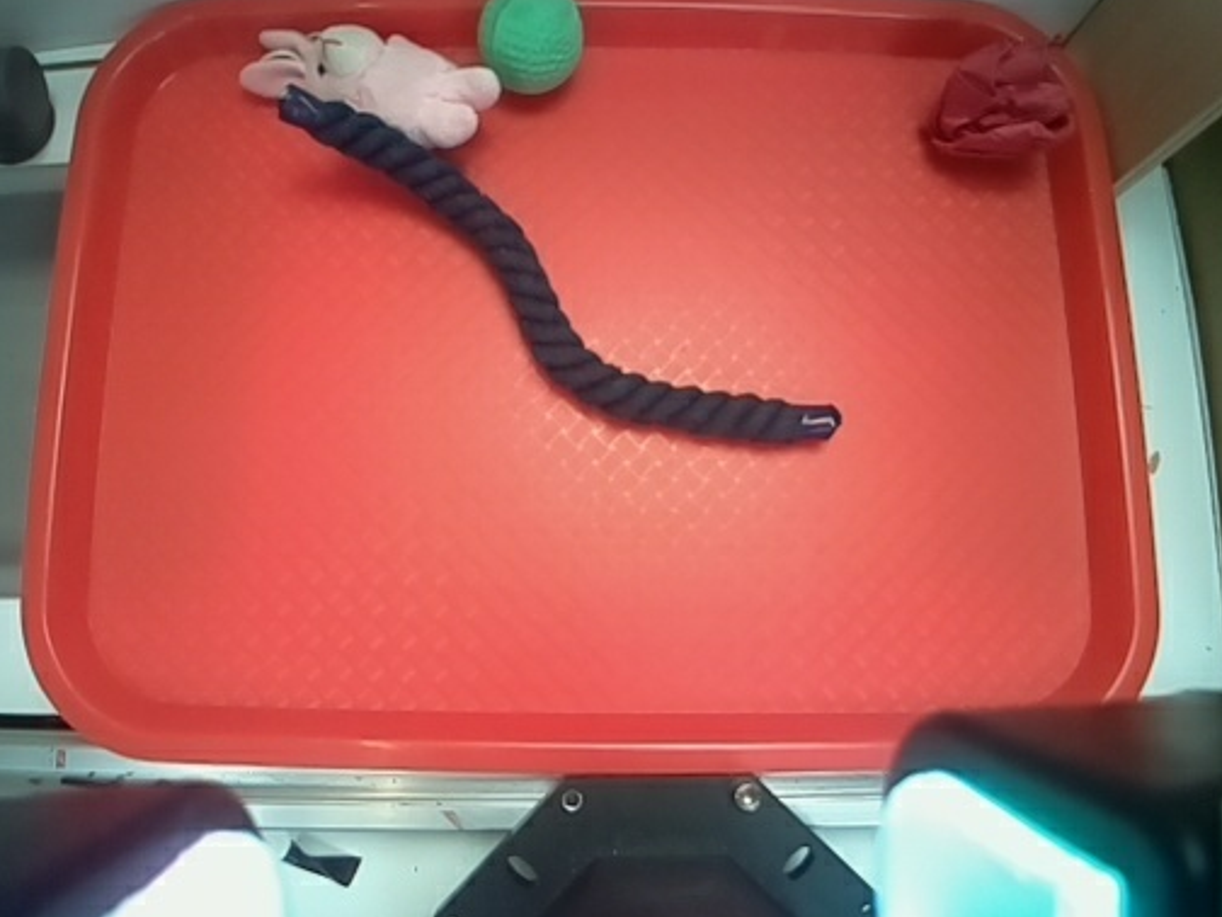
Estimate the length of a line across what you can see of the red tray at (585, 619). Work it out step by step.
Real span ≈ 41.4 cm
Opposite edges: (44, 379), (1133, 379)
Span in the image = 1133 - 44 = 1089 px
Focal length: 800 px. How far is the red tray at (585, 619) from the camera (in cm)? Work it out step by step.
Distance = focal length · real span / span in the image = 800 · 41.4 / 1089 = 30.4 cm
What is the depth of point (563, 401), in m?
0.304
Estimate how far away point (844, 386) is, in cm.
30.7
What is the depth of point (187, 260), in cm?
30.8
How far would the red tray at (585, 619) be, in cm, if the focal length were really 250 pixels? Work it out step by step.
Distance = focal length · real span / span in the image = 250 · 41.4 / 1089 = 9.5 cm
